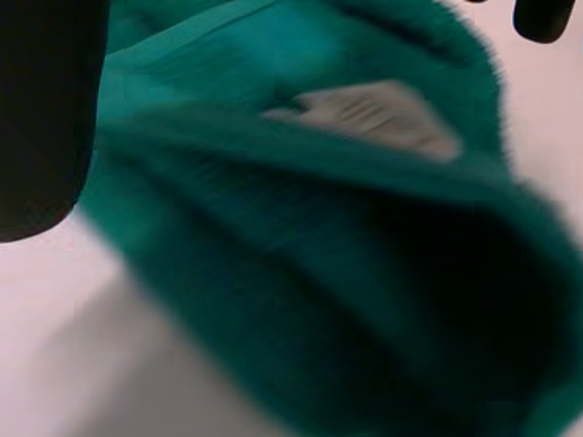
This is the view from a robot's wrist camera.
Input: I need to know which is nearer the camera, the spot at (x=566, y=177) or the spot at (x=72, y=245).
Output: The spot at (x=72, y=245)
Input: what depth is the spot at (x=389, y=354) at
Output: 16.2 cm
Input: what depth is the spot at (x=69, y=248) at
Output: 16.8 cm
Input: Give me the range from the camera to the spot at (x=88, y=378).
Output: 14.8 cm
